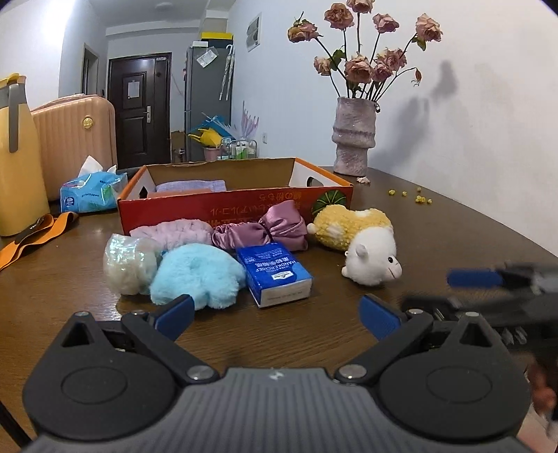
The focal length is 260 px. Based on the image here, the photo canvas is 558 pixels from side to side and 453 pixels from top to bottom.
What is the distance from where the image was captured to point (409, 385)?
49mm

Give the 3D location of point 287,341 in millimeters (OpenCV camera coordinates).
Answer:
(8, 87, 195)

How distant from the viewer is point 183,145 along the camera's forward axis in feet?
12.304

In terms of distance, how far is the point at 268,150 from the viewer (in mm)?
1932

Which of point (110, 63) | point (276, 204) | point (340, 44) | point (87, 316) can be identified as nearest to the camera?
point (87, 316)

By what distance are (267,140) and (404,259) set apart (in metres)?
1.771

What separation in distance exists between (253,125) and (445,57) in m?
1.869

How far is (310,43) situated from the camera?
3.810 ft

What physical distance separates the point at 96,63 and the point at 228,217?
168.03 inches

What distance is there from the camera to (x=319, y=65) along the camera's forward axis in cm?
65.2

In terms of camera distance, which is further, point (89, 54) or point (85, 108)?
point (89, 54)

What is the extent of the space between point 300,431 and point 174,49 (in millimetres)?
4965

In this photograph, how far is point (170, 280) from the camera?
0.681 ft

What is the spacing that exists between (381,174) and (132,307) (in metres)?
0.818

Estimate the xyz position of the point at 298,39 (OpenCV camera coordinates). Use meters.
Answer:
(0.044, -0.433, 0.467)

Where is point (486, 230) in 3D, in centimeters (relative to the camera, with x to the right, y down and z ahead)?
(45.6, -0.4, 43.7)

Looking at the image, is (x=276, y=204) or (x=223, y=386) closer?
(x=223, y=386)

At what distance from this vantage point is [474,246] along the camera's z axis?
365mm

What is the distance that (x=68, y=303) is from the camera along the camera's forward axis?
0.197 meters

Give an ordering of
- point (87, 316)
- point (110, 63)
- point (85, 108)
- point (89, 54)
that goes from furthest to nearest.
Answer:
point (110, 63), point (89, 54), point (85, 108), point (87, 316)

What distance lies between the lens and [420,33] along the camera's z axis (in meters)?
0.449

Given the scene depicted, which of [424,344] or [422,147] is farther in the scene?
[422,147]

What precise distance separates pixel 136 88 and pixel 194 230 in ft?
15.304
